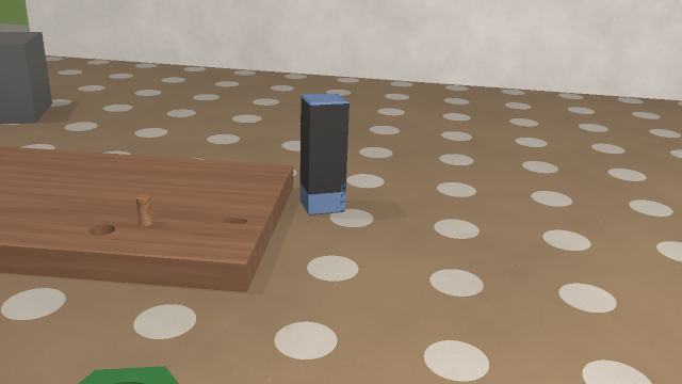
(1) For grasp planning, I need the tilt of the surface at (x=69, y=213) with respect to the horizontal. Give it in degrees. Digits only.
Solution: 0
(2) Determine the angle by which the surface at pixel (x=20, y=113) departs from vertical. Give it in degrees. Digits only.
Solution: 0
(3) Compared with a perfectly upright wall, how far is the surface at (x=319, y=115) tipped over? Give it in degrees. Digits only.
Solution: 0
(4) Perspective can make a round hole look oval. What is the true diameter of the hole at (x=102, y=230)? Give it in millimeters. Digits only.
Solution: 10
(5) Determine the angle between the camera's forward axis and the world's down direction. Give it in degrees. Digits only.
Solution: 67
